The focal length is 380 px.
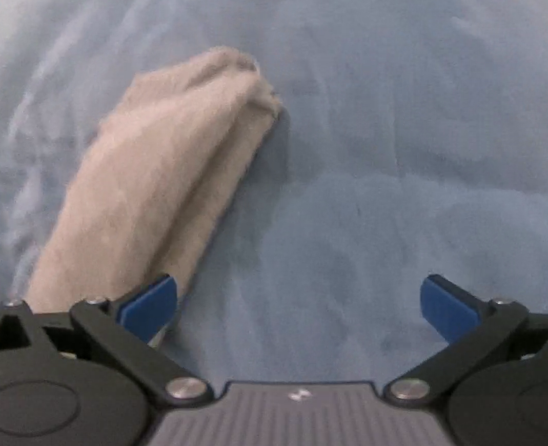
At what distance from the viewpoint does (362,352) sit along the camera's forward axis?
0.193 meters

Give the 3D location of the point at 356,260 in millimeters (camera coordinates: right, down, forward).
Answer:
(47, 22, 217)

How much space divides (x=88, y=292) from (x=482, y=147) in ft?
0.859

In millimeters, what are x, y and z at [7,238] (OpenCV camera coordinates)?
(-238, 19, 285)

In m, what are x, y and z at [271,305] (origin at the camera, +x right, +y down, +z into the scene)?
(-0.002, 0.047, 0.216)

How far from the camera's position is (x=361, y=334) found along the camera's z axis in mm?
197

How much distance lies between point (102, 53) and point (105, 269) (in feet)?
0.892

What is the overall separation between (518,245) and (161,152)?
0.727 ft

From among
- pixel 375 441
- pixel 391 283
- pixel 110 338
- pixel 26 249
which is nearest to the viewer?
pixel 375 441

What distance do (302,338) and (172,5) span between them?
363mm

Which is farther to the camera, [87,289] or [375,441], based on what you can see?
[87,289]

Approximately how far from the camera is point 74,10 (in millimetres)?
425

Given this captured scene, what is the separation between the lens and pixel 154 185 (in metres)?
0.222

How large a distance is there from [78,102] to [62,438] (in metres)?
0.366

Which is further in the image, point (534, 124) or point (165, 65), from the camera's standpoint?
point (165, 65)

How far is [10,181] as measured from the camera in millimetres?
316

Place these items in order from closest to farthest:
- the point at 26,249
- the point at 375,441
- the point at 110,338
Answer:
the point at 375,441, the point at 110,338, the point at 26,249

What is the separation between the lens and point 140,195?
222mm

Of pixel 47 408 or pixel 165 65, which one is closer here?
pixel 47 408

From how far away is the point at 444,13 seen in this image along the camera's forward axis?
0.271 meters

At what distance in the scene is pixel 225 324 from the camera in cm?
21.8

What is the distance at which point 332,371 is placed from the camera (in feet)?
0.634

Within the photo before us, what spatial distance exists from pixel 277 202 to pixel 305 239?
0.105 ft
